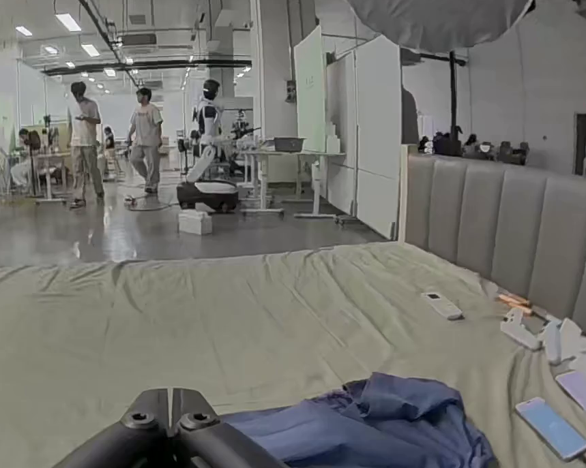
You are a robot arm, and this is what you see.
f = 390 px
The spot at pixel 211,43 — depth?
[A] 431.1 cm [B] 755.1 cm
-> B
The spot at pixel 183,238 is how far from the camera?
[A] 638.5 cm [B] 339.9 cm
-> B
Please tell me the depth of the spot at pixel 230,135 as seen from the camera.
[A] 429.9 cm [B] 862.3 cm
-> A
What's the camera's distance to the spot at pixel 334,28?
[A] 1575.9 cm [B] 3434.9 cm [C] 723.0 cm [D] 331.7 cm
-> C
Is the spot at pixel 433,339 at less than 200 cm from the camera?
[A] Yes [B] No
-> A
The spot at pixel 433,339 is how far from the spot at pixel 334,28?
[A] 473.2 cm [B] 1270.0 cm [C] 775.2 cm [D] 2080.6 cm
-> C
